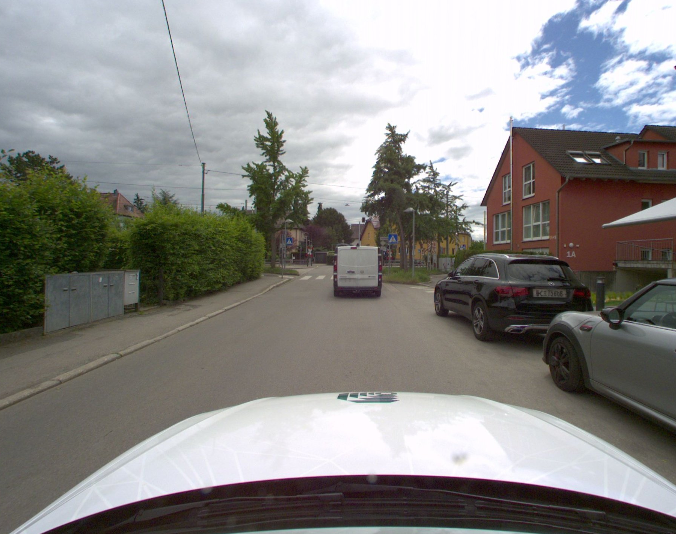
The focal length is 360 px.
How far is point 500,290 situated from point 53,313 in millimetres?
8290

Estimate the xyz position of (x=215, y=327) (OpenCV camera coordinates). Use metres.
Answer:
(-2.76, 1.35, 8.59)

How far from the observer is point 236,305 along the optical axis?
40.2 feet

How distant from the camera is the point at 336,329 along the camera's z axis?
25.5 ft

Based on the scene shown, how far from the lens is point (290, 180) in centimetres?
3235

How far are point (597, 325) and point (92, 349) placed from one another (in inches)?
290

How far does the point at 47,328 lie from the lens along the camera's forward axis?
7.27 metres

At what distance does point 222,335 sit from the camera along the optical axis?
7631 millimetres

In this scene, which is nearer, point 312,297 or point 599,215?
point 312,297

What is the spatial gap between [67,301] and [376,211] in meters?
18.3

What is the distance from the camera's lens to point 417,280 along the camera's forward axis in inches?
779

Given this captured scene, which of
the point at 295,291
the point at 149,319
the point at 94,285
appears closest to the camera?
the point at 94,285

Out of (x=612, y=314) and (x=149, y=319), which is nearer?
(x=612, y=314)

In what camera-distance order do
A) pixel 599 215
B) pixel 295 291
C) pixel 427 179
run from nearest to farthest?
pixel 295 291 → pixel 599 215 → pixel 427 179

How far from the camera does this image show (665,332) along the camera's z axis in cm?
281

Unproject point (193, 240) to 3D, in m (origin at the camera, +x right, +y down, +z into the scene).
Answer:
(-4.99, -0.94, 13.14)

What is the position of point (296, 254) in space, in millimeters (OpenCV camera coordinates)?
(-7405, -2253, 67622)

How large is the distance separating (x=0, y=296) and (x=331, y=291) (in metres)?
10.7

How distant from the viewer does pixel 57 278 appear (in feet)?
24.1

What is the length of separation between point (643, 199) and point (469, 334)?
19.2 m

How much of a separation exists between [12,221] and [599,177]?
76.7 feet

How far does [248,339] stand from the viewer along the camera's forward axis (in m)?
6.99

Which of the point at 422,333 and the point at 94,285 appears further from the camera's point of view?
the point at 94,285
